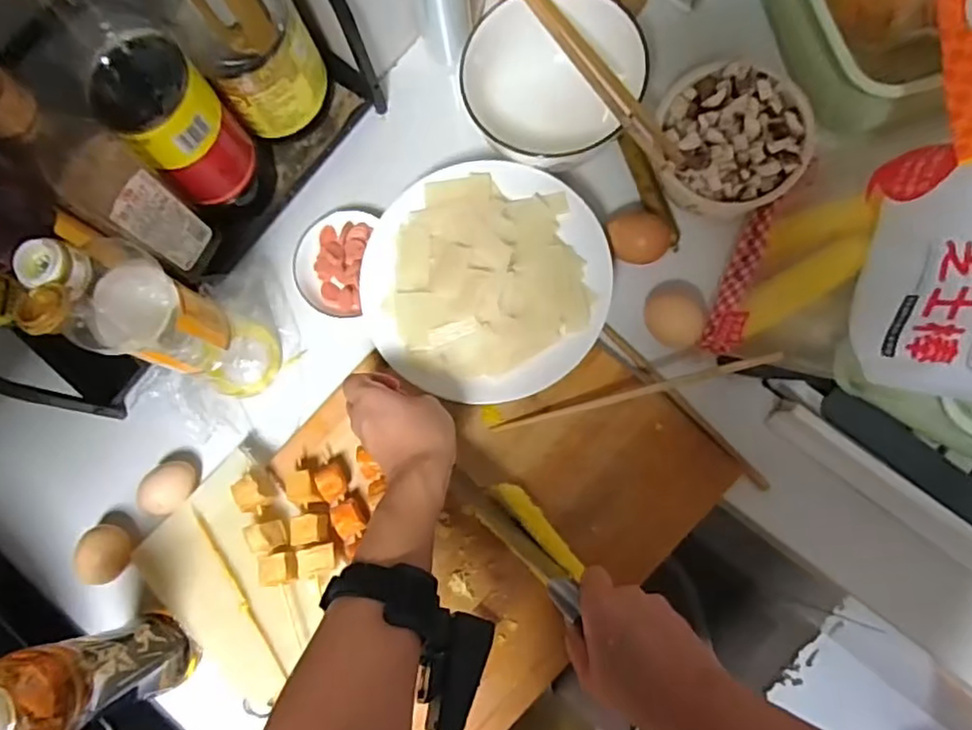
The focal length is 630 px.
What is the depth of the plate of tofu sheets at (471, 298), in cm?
53.8
